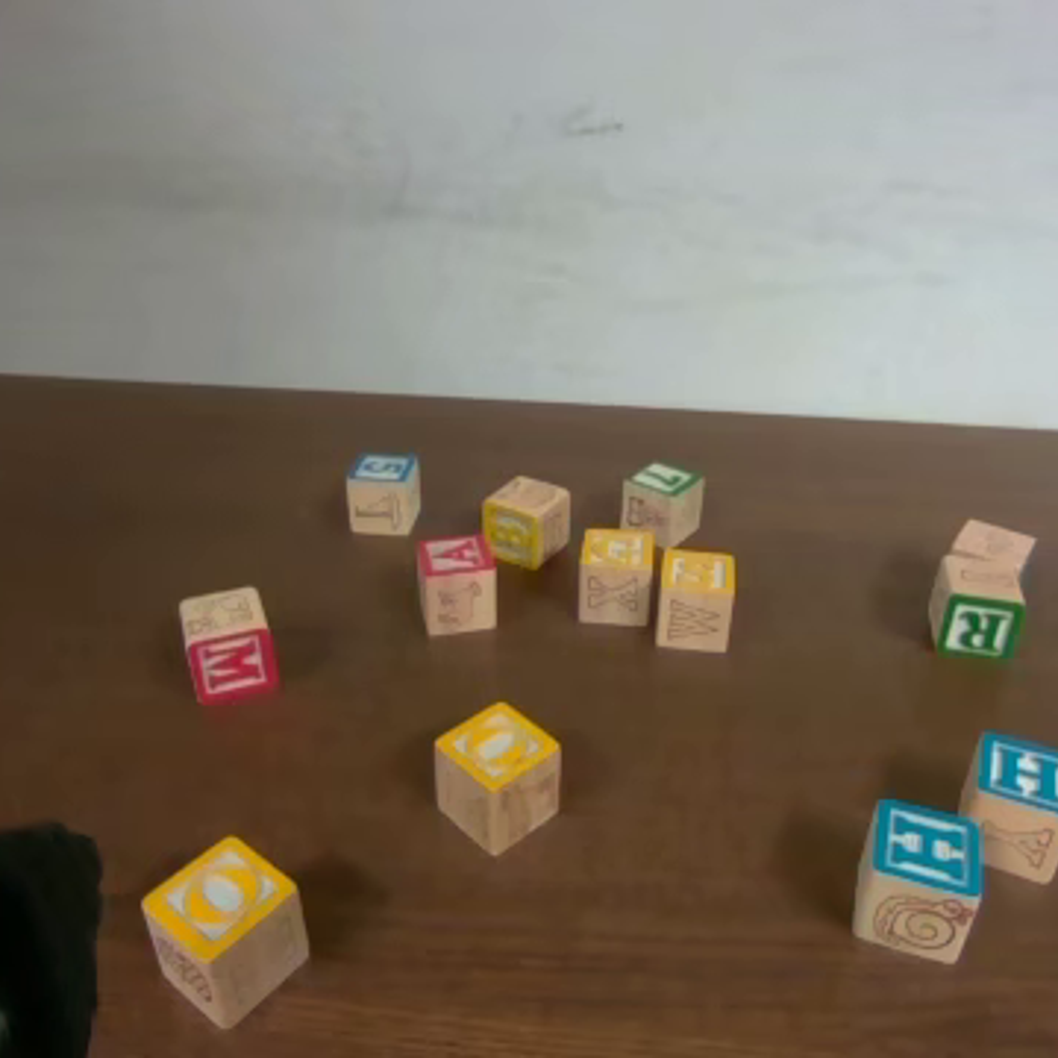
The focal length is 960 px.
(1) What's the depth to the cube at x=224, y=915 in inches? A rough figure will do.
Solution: 10 inches
